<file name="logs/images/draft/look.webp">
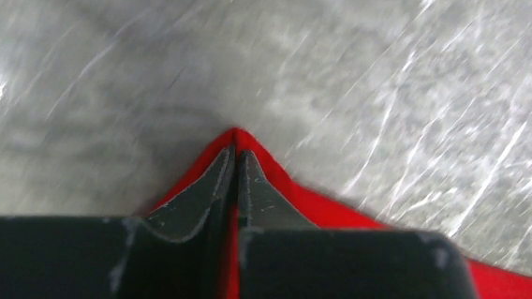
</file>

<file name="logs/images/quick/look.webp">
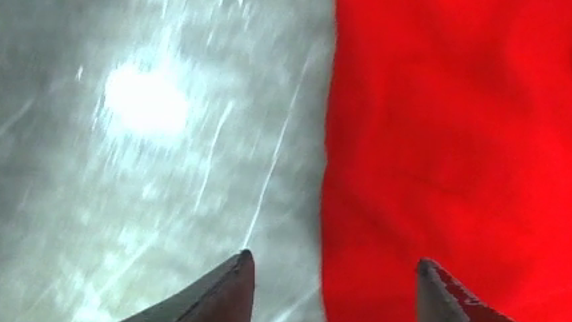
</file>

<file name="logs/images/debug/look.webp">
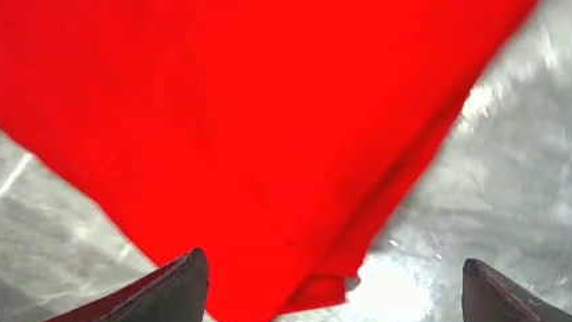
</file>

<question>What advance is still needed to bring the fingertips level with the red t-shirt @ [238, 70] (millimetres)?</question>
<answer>About 97mm.</answer>
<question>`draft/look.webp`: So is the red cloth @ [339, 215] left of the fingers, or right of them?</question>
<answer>Should be right.</answer>
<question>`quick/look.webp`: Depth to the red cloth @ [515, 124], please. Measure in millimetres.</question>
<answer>Approximately 209mm.</answer>
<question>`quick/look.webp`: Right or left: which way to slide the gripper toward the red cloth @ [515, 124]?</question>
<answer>Right for the red cloth @ [515, 124].</answer>
